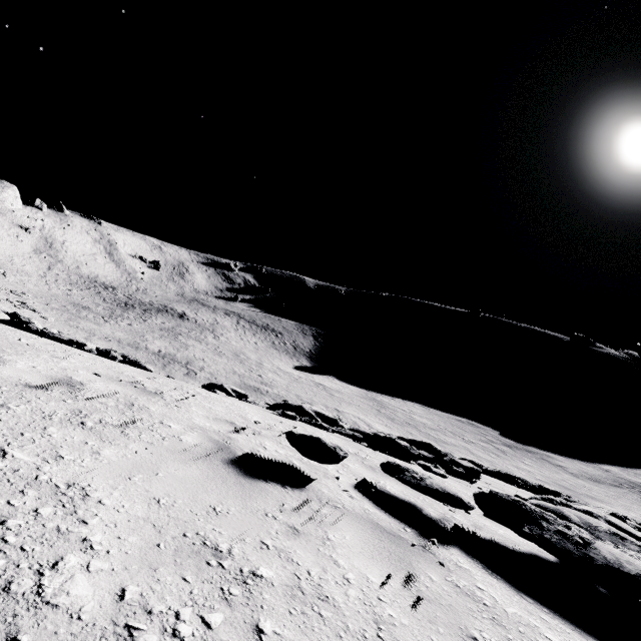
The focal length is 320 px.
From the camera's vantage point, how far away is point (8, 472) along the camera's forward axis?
1898mm

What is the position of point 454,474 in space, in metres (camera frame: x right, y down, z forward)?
(3.76, 4.32, 9.01)

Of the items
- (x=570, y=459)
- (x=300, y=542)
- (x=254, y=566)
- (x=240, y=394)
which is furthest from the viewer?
(x=570, y=459)

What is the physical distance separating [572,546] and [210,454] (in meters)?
3.73

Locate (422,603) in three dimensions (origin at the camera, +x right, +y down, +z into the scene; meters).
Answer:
(0.65, 1.82, 2.06)

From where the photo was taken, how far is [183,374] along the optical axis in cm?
3180

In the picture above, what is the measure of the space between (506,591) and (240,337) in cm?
6604

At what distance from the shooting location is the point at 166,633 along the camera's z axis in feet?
4.14

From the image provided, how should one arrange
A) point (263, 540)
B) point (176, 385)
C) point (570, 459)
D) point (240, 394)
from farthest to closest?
1. point (570, 459)
2. point (240, 394)
3. point (176, 385)
4. point (263, 540)

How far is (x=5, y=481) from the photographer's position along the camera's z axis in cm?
181

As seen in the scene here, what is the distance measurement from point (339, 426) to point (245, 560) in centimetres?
806

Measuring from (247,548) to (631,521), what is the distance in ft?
54.1

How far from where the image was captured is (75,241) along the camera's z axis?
78.4 metres

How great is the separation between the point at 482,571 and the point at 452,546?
0.34m

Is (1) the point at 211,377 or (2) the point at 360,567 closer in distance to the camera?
(2) the point at 360,567

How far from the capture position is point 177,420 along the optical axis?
398 cm

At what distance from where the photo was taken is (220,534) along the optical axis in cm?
200

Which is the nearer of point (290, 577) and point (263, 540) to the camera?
point (290, 577)

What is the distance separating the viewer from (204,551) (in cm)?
180

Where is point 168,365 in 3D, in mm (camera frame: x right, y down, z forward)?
(-15875, 4663, 33531)

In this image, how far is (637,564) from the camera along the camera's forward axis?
10.2 feet

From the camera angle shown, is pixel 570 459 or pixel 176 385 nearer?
pixel 176 385

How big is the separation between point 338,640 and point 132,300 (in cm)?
7485
